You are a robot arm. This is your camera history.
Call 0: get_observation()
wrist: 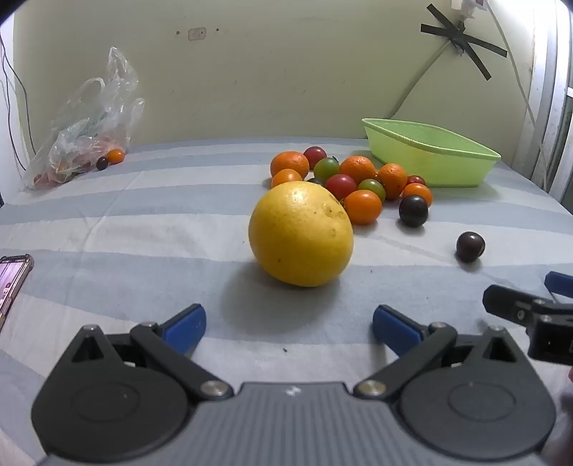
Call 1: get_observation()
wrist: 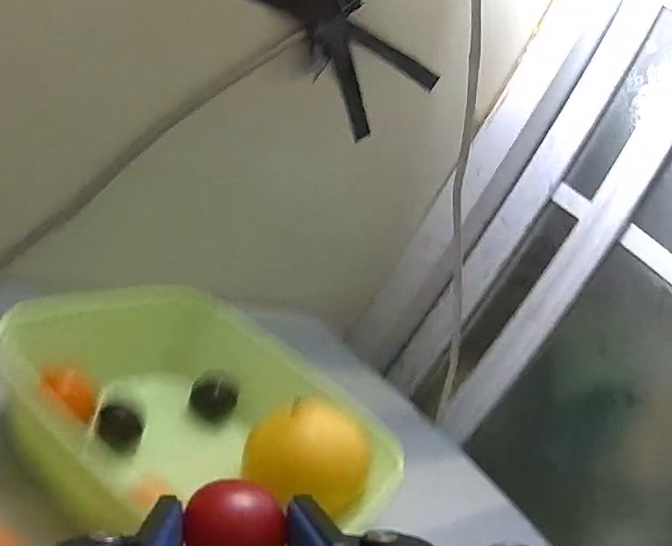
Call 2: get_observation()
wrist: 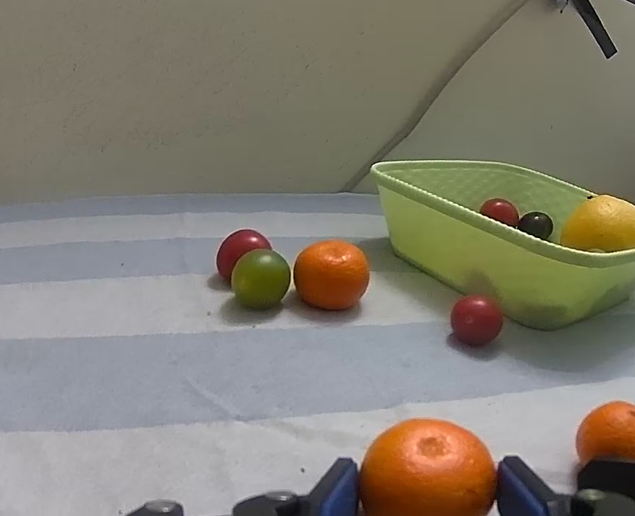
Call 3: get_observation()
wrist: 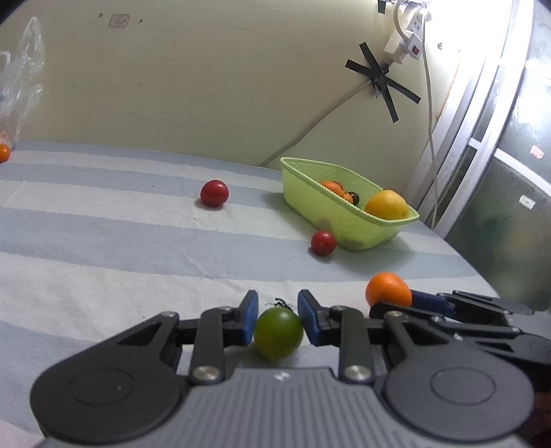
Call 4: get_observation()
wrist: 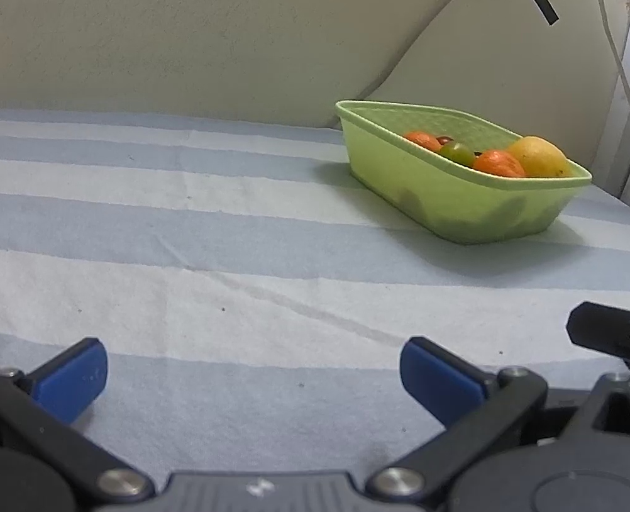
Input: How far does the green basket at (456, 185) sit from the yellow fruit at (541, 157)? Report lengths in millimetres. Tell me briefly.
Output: They're about 106 millimeters apart.
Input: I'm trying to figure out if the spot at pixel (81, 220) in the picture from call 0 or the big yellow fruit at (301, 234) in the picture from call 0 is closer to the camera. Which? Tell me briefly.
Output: Looks like the big yellow fruit at (301, 234) in the picture from call 0.
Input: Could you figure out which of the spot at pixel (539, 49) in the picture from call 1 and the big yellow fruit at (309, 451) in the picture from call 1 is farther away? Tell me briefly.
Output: I think the spot at pixel (539, 49) in the picture from call 1.
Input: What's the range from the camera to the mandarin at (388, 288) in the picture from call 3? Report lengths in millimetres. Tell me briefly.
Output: Roughly 177 millimeters.
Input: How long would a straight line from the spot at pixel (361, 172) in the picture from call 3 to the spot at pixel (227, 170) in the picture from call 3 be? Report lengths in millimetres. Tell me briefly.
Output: The distance is about 338 millimeters.
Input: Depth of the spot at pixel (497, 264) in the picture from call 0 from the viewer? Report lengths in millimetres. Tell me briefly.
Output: The depth is 204 millimeters.
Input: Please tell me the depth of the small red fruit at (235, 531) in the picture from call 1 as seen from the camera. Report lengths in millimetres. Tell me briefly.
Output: Roughly 124 millimeters.
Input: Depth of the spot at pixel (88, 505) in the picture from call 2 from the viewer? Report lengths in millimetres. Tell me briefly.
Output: I'd say 152 millimeters.
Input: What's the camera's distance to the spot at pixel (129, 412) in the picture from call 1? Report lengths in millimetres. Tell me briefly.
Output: About 268 millimeters from the camera.
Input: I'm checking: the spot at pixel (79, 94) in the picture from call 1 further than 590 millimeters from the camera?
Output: no
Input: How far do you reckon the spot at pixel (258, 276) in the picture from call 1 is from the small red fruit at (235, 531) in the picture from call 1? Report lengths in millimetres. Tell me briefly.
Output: roughly 423 millimeters
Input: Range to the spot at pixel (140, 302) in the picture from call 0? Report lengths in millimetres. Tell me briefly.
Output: I'd say 176 millimeters.
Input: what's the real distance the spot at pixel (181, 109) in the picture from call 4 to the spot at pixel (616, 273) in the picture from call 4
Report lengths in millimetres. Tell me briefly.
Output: I get 455 millimeters.
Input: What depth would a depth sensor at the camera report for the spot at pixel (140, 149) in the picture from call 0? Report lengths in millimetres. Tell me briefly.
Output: Maybe 475 millimeters.
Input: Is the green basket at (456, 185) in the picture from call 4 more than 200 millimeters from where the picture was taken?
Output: yes
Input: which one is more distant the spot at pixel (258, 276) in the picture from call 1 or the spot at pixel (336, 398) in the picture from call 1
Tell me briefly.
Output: The spot at pixel (258, 276) in the picture from call 1 is more distant.
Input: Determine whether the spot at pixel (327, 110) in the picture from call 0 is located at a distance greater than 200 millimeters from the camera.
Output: yes
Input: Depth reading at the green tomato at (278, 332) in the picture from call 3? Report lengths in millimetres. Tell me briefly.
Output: Looks like 129 millimeters.
